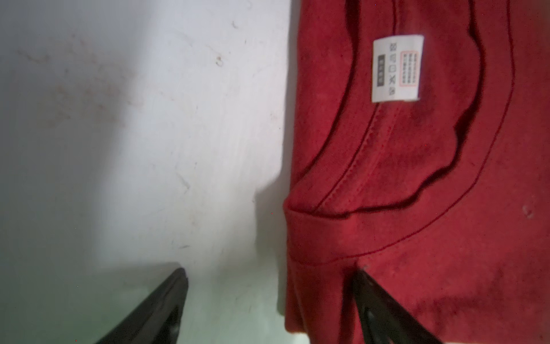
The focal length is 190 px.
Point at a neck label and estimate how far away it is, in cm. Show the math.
Position in the image: (396, 68)
Opposite edges: (372, 68), (420, 69)
Span in the image = √((420 − 372)² + (69 − 68)²) = 48 px
Real span ≈ 2.1 cm
Depth = focal length × real span ÷ span in the image = 190 × 2.1 ÷ 48 = 8.3 cm
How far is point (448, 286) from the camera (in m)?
0.10
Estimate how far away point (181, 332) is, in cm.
8.6
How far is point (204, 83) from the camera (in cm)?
8.4
